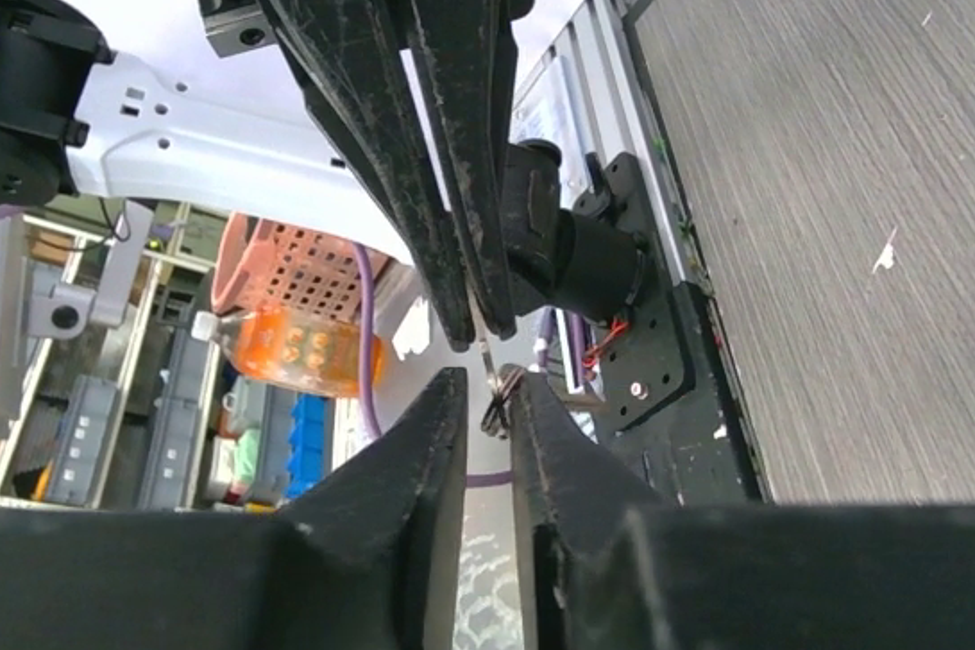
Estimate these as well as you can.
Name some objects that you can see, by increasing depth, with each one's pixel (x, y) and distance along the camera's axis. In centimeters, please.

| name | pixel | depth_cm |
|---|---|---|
| orange plastic bottle | [276, 344] | 82.0 |
| blue plastic box | [306, 464] | 352.1 |

